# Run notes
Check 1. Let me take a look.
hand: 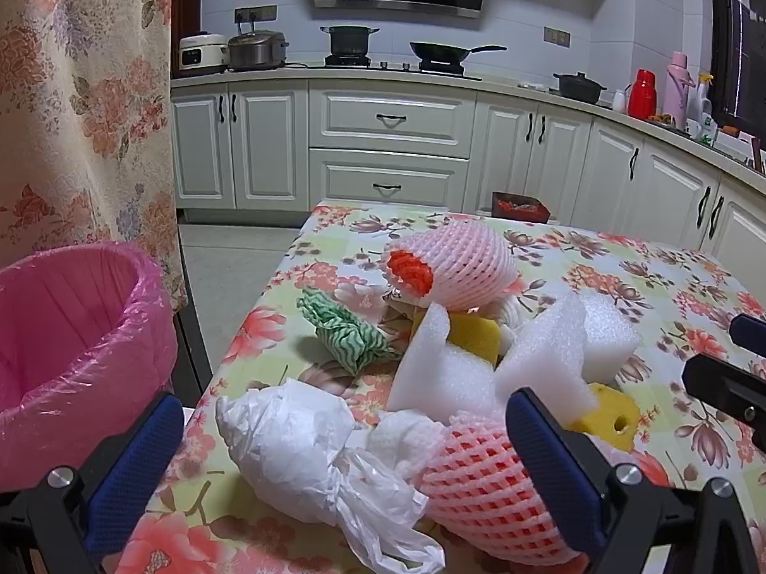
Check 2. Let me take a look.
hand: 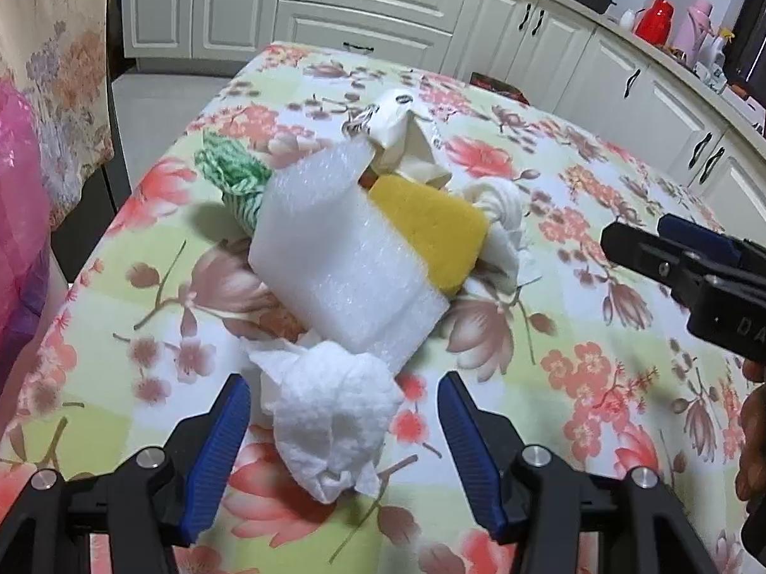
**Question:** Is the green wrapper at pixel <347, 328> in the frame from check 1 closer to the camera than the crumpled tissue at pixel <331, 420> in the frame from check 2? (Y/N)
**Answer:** N

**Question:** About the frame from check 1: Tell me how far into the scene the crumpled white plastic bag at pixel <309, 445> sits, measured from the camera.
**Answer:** Approx. 7.0 inches

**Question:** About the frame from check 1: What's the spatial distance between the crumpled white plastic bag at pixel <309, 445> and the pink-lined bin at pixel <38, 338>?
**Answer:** Approx. 13.7 inches

